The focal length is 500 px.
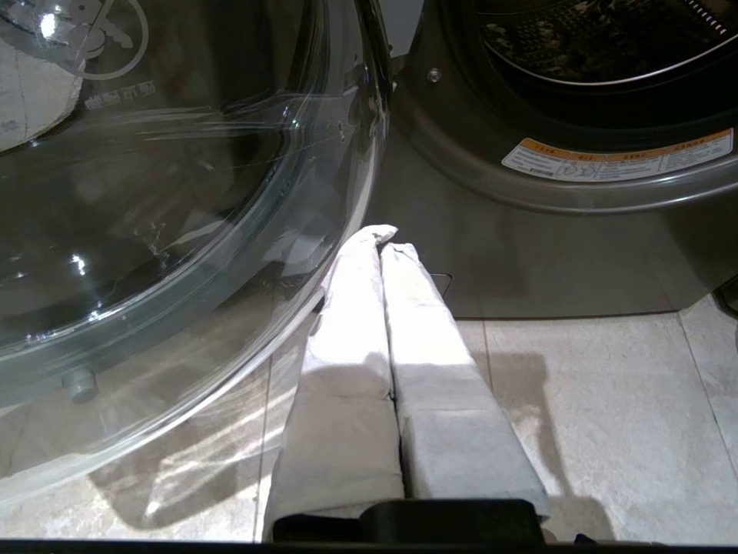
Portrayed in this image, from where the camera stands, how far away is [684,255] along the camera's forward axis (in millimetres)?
681

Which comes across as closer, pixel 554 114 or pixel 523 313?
pixel 554 114

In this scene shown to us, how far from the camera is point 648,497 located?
2.311 feet

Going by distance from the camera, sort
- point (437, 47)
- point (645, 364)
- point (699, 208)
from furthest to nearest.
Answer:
point (645, 364) → point (699, 208) → point (437, 47)

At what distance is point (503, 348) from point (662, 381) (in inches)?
9.70

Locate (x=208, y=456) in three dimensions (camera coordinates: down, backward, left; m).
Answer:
(0.248, -0.669, 0.222)

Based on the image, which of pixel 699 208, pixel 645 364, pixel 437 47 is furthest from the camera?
pixel 645 364

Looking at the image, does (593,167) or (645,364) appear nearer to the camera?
(593,167)

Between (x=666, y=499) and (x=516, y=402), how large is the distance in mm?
230

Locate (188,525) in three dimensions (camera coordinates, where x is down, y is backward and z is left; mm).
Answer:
(321, -622, 234)

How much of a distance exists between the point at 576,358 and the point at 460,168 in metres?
0.44

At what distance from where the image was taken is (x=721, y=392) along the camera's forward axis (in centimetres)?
79.7

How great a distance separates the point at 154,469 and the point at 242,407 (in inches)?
5.58

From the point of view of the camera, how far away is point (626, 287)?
0.75m

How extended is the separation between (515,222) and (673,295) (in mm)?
368

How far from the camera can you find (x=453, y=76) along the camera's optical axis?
453 millimetres

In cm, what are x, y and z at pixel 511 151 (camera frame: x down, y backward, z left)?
(-13.1, -53.4, -14.7)

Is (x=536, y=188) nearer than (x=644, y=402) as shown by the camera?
Yes

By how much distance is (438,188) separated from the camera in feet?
1.75

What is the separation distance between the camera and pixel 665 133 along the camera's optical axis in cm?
53.2

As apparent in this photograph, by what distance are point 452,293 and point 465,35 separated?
1.237ft

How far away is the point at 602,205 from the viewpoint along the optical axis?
0.58 m

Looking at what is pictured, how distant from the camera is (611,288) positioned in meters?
0.74
